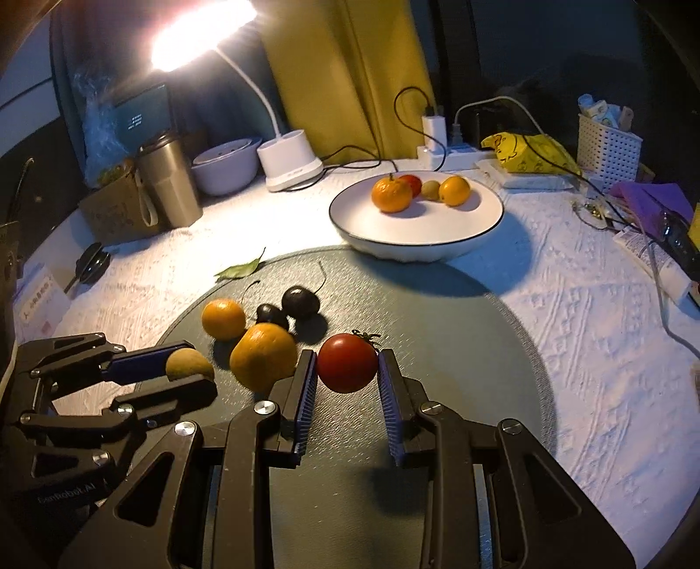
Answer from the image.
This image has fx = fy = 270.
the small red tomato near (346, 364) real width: 0.026 m
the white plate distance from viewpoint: 0.252 m
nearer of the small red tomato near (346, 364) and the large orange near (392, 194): the small red tomato
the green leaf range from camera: 0.268 m
